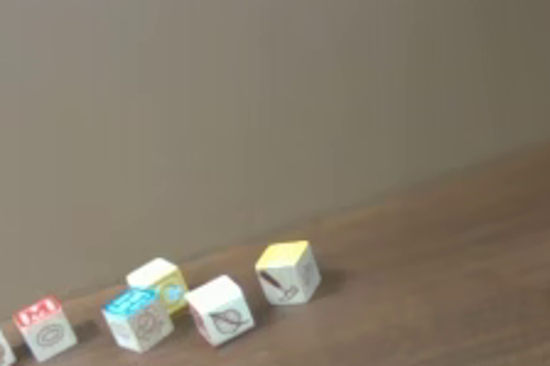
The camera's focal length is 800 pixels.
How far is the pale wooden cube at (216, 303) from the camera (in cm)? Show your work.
Actual size ≈ 3.9 cm
Endpoints: (206, 283), (234, 338)
Size in pixels = √((234 - 206)² + (338 - 283)²) = 62 px
Depth = focal length · actual size / size in pixels = 800 · 3.9 / 62 = 50.3 cm
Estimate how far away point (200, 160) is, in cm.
61.1
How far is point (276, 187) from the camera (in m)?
0.626
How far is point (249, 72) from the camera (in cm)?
58.5
